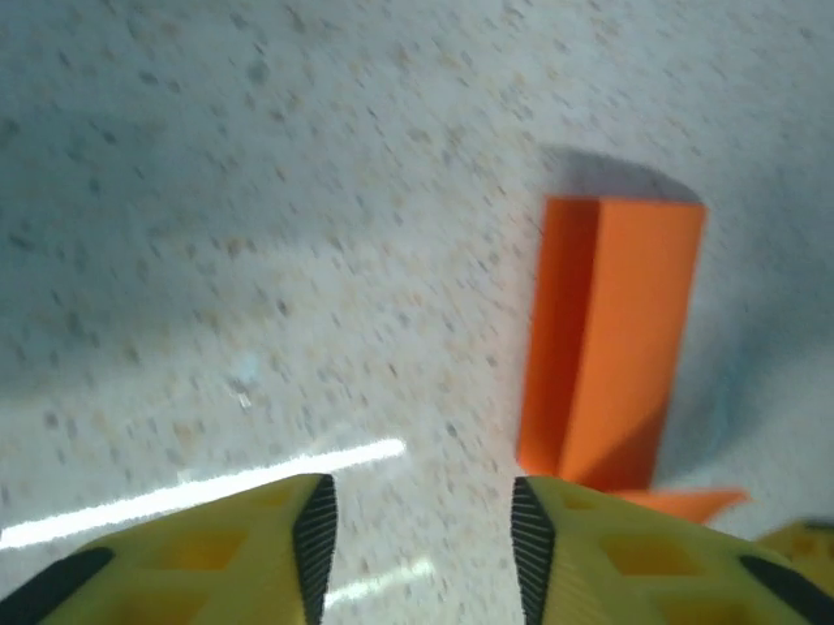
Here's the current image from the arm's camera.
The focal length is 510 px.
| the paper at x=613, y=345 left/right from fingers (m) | 0.068 right |
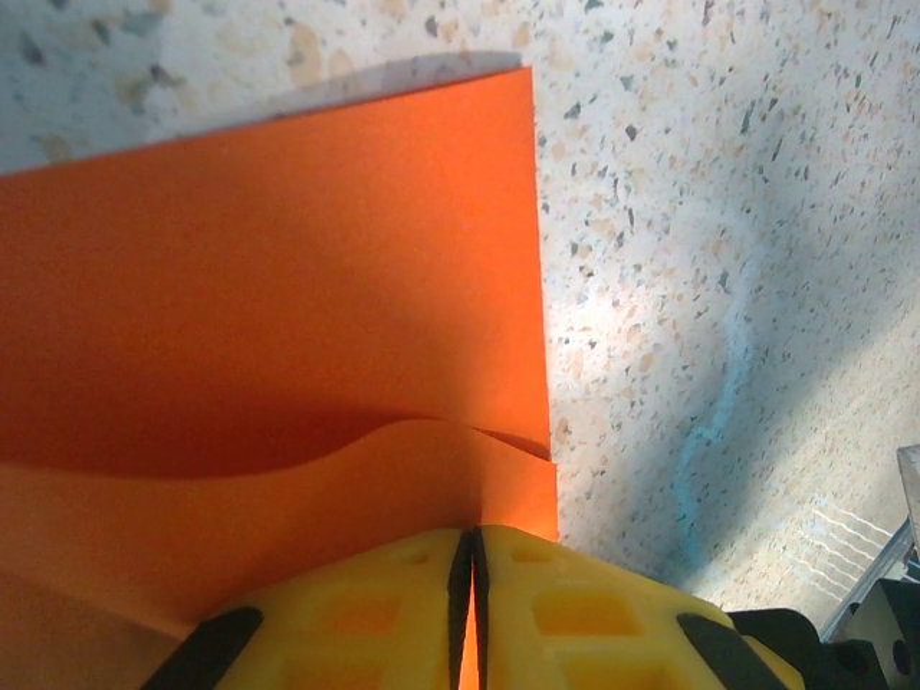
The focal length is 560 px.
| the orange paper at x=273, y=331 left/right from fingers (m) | 0.021 left |
